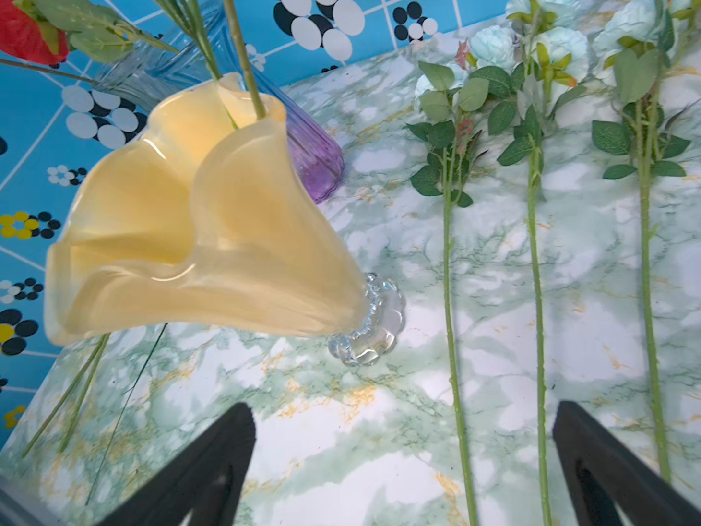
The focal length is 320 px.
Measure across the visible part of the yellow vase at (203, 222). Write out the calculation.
True size ≈ 13.5 cm
Opposite edges: (198, 85), (207, 323)
Size in pixels = sqrt((207 - 198)^2 + (323 - 85)^2) = 238 px
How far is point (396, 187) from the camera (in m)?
0.407
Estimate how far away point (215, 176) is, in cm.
13.5
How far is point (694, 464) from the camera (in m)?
0.197
